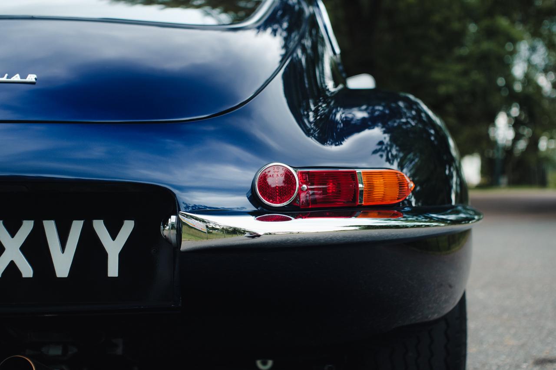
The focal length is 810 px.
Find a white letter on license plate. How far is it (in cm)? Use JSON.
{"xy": [114, 243], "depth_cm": 113.2}
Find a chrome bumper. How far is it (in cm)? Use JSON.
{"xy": [314, 227], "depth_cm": 112.1}
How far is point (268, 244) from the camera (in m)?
1.11
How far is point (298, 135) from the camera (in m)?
1.22
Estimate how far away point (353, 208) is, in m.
1.18
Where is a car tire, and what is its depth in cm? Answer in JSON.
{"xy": [420, 345], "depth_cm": 133.4}
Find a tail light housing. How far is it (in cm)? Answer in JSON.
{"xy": [329, 187], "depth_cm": 118.0}
